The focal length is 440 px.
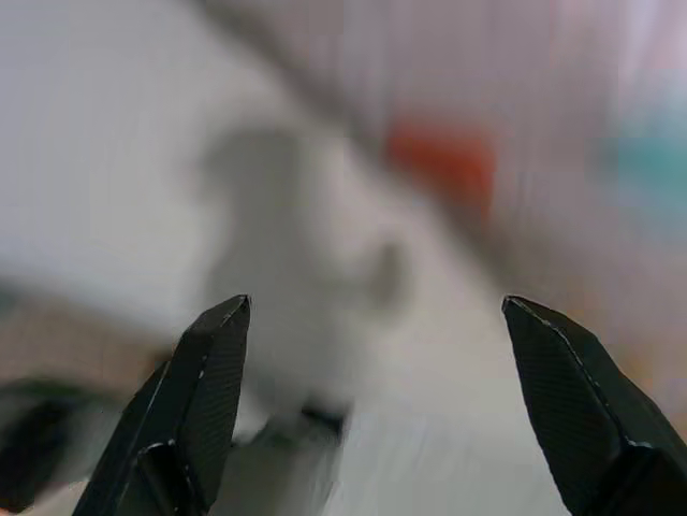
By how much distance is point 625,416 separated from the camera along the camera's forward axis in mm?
68

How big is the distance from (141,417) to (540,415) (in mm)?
78

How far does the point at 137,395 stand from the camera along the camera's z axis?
0.242 ft

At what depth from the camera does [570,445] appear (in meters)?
0.08

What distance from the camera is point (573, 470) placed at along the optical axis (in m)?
0.08

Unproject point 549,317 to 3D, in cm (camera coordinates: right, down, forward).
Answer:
(4.4, 1.4, 9.2)

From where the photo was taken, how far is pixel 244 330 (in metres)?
0.11

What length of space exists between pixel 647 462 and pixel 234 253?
0.17 metres

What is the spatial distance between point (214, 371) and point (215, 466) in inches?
0.68

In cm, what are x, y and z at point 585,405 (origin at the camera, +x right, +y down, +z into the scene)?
(4.2, 2.6, 7.4)

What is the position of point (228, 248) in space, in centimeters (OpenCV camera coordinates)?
(-5.4, -0.2, 20.6)

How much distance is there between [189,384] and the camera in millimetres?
74

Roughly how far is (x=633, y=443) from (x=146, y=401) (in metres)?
0.08

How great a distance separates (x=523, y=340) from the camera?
0.10 meters

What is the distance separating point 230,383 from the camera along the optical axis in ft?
0.29

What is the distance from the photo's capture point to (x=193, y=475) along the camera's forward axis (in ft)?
0.23
